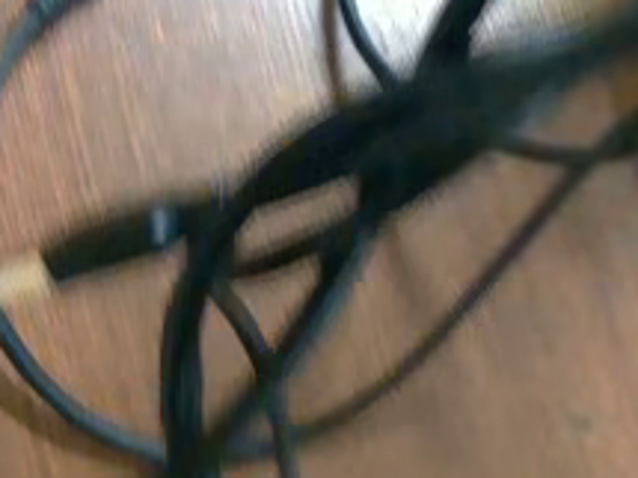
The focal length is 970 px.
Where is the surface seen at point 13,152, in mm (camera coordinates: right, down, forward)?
(-89, -25, 301)

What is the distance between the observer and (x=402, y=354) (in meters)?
0.309

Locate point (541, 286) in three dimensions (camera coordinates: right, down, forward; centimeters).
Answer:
(7.6, 1.6, 32.1)

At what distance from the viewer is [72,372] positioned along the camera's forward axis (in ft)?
0.962

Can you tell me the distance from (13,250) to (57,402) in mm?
46

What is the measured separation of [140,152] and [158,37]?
0.038 meters

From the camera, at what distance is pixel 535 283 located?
1.052ft

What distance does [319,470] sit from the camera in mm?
299

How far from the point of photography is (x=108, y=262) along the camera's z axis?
295 mm

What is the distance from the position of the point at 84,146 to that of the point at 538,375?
16.1 cm

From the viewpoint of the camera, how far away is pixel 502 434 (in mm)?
310

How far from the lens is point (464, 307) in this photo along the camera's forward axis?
0.315 metres

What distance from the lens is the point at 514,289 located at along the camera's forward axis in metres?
0.319

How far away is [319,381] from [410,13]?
0.128 meters

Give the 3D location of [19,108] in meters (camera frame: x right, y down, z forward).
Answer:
(-0.088, -0.039, 0.304)

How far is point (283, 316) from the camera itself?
0.305 metres
